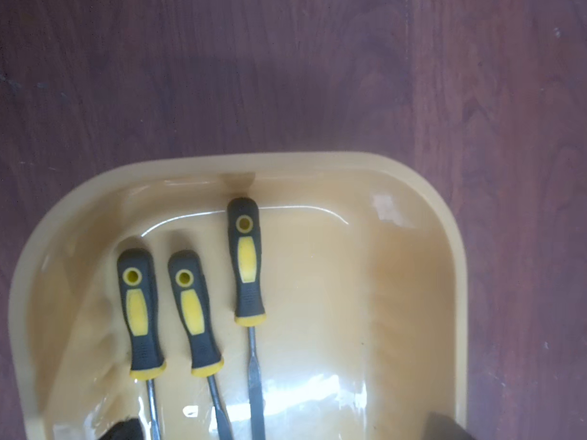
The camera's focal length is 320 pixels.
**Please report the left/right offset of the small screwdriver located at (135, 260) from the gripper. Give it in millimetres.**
left: 73

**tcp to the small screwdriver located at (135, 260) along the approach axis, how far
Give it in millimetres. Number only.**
75

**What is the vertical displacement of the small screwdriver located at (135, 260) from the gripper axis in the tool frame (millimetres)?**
up: 12

